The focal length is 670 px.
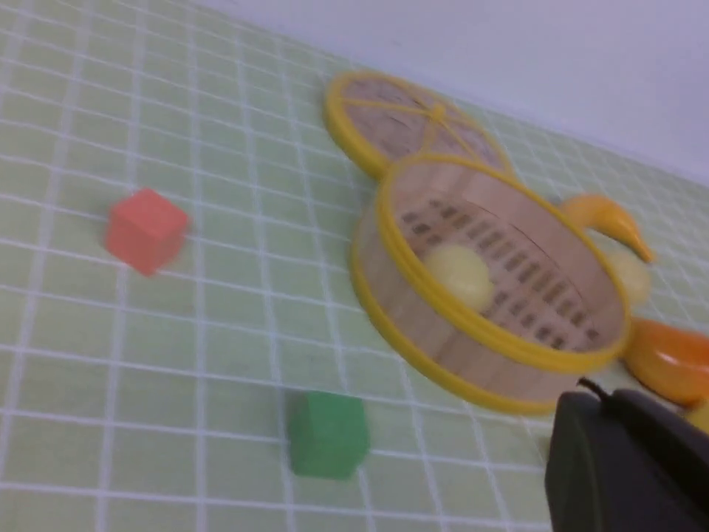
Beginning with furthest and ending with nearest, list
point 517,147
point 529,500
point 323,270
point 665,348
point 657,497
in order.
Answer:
point 517,147
point 665,348
point 323,270
point 529,500
point 657,497

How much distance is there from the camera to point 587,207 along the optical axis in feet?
2.410

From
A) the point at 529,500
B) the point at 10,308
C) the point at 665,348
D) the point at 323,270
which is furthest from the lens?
the point at 665,348

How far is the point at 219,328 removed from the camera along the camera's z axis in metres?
0.427

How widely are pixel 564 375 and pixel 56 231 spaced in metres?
0.355

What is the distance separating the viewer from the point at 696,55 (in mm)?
881

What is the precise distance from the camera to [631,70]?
2.904 ft

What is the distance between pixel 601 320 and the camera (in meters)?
0.563

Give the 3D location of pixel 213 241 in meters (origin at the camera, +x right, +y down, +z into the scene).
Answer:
(-0.102, -0.018, 0.482)

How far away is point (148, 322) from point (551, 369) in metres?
0.269

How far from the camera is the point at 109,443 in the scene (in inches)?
13.42

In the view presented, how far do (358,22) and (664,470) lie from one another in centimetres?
75.5

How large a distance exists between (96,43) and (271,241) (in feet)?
0.841

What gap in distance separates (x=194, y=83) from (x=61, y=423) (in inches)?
14.84

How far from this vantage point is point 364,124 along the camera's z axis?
66.6cm

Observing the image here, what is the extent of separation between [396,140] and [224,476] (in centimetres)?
40.5

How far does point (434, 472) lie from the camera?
422 mm

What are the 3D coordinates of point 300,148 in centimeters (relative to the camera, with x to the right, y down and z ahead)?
(-5.0, -11.0, 62.2)

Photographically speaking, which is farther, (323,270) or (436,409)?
(323,270)

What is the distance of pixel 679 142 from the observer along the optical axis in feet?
3.236

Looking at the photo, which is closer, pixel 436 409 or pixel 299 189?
pixel 436 409

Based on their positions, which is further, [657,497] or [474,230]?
[474,230]

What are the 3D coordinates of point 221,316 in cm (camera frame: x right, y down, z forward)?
(-8.7, 3.3, 43.5)
